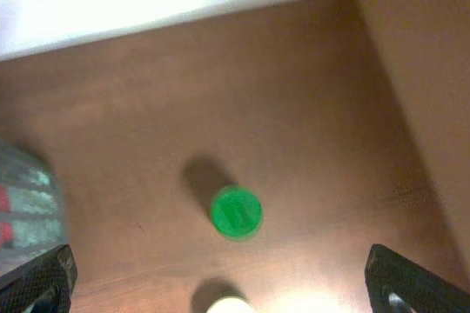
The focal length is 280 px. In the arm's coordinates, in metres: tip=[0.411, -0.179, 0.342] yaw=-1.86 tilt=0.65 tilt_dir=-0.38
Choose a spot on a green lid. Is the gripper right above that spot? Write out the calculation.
Green lid: pixel (237, 205)
Spot straight below the gripper: (206, 227)
Gap right in the picture ≈ 0.038 m
Gap up in the picture ≈ 0.031 m
Picture right, in the arm's axes = (cos(yaw), sin(yaw)) = (cos(-1.86), sin(-1.86)) = (-0.285, -0.958)
Picture up, in the arm's axes = (-sin(yaw), cos(yaw)) = (0.958, -0.285)
Move = gap right × picture right + gap up × picture up = 0.038 × (-0.285, -0.958) + 0.031 × (0.958, -0.285) = (0.019, -0.045) m
Target = tip + move = (0.411, -0.179) + (0.019, -0.045) = (0.430, -0.224) m
Distance to move = √(0.019² + (-0.045)²) = 0.049 m
Lined up (within 0.02 m)? 0.049 ≥ 0.02, so no
